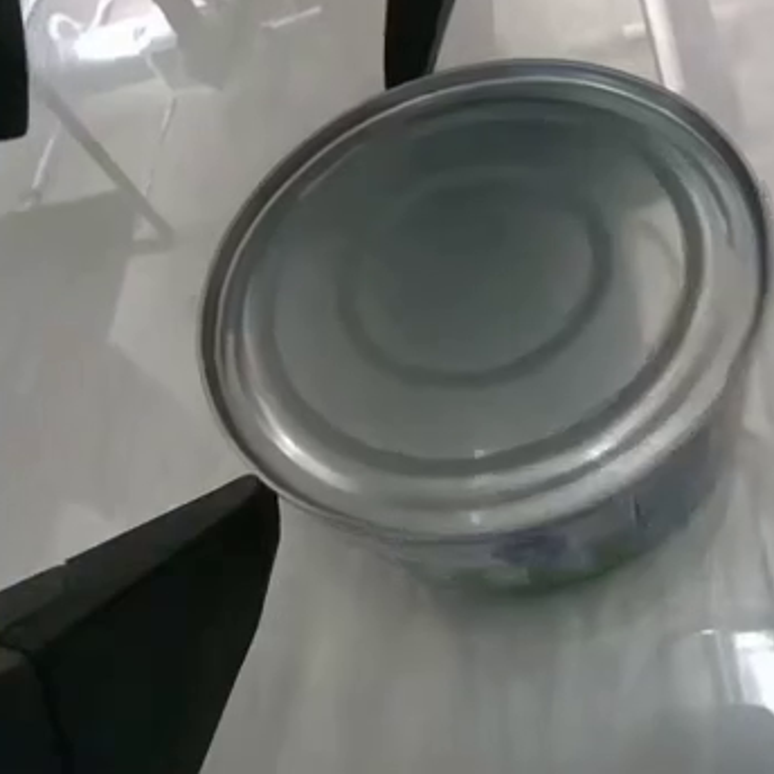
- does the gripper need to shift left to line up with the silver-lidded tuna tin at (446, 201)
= Yes
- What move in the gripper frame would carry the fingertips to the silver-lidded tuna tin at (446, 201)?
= Left by 1.5 cm, up by 4.3 cm and forward by 1.1 cm
